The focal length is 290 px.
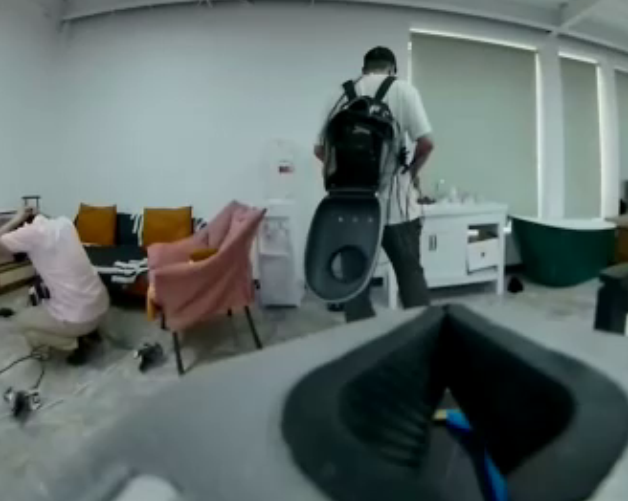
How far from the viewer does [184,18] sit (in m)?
2.401

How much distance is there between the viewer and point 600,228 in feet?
5.938

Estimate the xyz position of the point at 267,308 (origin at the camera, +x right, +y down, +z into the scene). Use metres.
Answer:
(-0.380, 0.467, 2.528)

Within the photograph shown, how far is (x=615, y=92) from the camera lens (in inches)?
71.02

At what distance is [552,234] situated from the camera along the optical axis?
187.6cm

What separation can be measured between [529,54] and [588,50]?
2.957 feet

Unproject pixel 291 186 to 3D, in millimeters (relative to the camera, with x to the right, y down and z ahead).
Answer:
(-190, -502, 2389)

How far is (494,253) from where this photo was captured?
209.1cm

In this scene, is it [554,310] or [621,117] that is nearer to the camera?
[554,310]

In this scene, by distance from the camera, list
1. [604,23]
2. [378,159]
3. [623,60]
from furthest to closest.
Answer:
[623,60], [604,23], [378,159]

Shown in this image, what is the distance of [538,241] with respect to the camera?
199.6 cm

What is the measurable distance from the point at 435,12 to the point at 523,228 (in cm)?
234.7

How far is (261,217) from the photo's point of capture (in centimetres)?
189.1

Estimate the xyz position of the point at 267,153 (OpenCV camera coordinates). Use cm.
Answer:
(-40.3, -74.6, 234.2)

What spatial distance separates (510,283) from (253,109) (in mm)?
2806

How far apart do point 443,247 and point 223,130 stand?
2175 mm

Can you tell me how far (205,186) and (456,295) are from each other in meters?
2.417

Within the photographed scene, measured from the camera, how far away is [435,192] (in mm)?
2424

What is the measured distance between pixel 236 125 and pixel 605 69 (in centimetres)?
431.5

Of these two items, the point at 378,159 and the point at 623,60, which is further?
the point at 623,60

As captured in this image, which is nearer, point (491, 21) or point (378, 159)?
point (378, 159)

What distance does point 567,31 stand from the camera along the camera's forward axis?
5.245 ft

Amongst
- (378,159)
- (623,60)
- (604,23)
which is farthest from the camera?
(623,60)
